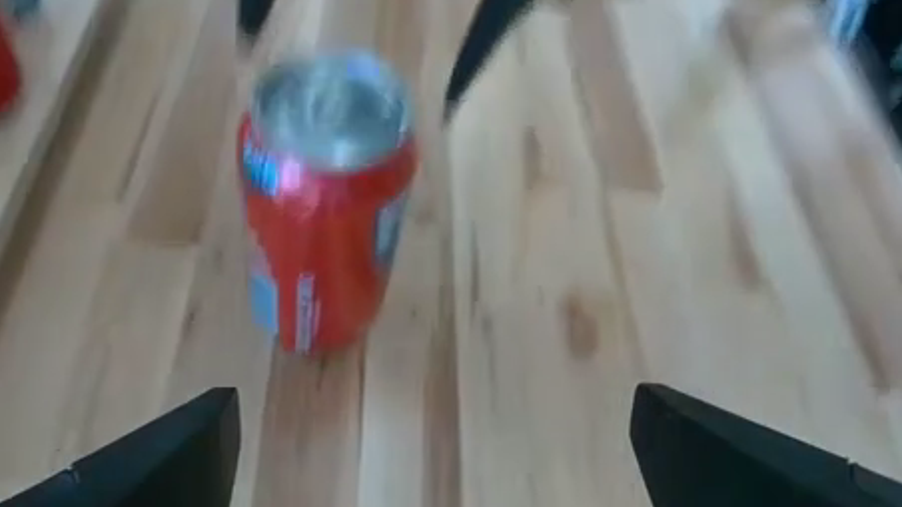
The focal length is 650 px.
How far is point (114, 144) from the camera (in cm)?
35.7
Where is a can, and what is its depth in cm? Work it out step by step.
Pixel: (324, 202)
Endpoints: (246, 212), (405, 192)
Size in pixels = √((405 − 246)² + (212 − 192)²) = 160 px
Real size ≈ 5.6 cm
Depth = focal length × real size / size in pixels = 650 × 5.6 / 160 = 22.7 cm
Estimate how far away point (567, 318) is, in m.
0.331
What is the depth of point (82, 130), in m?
0.360
